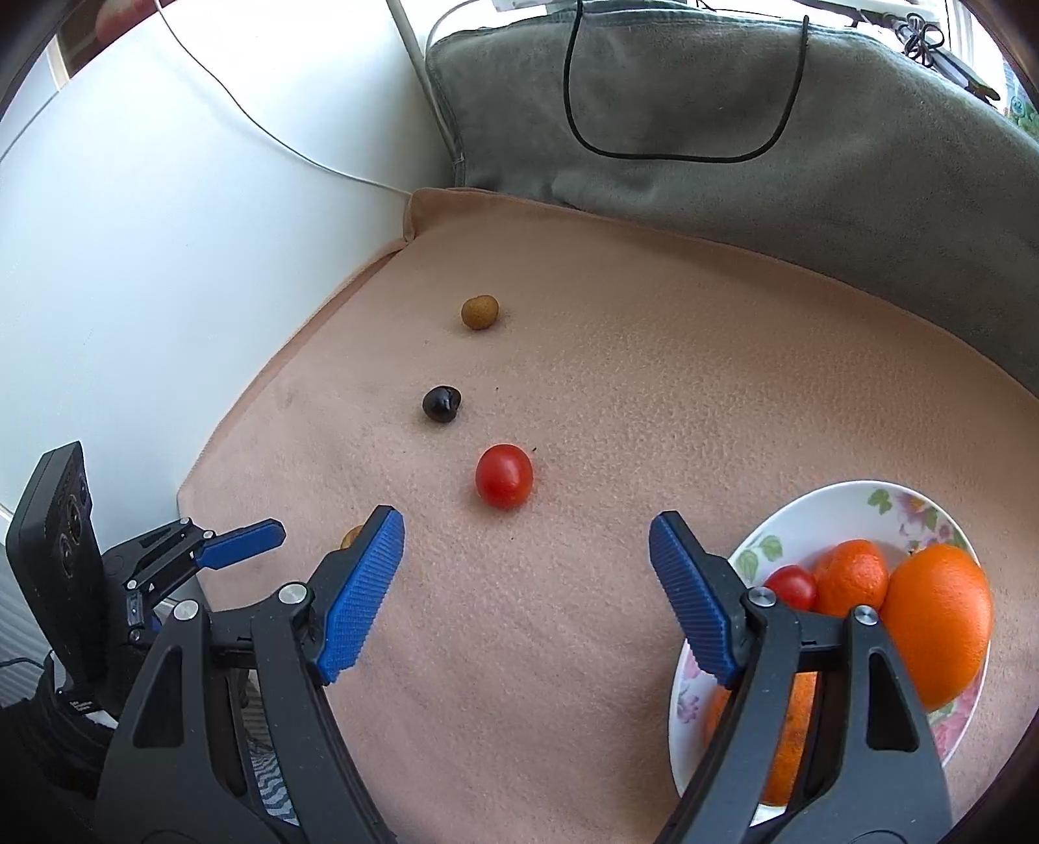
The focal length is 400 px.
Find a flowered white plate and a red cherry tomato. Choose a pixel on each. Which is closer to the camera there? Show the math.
Flowered white plate: at (802, 517), depth ≈ 14.0 cm
Red cherry tomato: at (503, 470), depth ≈ 20.0 cm
Comparison: 14.0 < 20.0
Closer to the camera: flowered white plate
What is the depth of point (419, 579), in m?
0.20
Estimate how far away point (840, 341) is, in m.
0.20
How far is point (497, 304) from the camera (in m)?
0.29
